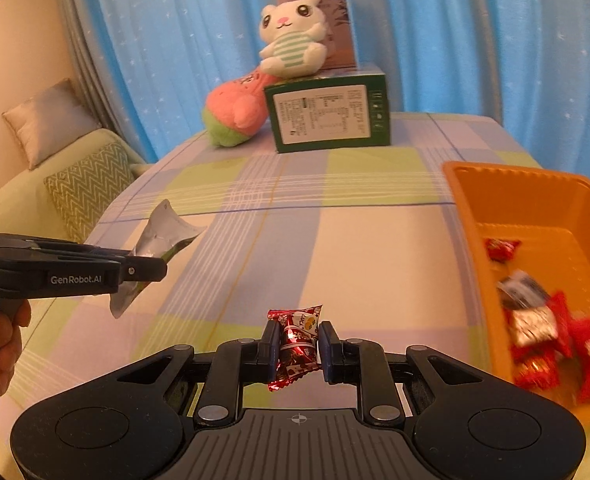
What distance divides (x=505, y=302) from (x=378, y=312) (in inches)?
4.39

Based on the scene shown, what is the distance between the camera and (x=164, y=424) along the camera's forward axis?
48 mm

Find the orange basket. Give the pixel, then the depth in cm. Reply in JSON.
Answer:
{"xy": [507, 191], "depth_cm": 26.0}

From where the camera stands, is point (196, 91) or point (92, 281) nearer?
point (92, 281)

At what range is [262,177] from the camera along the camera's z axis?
45.3 cm

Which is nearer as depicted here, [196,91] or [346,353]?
[346,353]

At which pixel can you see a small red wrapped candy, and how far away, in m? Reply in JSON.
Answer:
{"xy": [297, 341], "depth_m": 0.131}

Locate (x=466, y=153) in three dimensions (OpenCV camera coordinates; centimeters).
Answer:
(28.5, -14.8, 41.6)

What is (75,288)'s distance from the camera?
12.1 centimetres

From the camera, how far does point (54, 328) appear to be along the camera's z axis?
283 millimetres

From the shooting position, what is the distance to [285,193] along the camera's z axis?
40.4 cm

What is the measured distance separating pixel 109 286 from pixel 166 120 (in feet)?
4.173

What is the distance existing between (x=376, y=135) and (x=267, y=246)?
0.286m

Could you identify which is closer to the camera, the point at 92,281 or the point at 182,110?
the point at 92,281

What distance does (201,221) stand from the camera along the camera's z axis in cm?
39.5

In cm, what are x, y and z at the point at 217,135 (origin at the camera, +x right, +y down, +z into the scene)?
(-16.2, -21.9, 57.5)

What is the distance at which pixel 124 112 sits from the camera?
3.919 ft

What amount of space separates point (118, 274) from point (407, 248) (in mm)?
256

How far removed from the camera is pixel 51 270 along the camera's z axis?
0.351ft
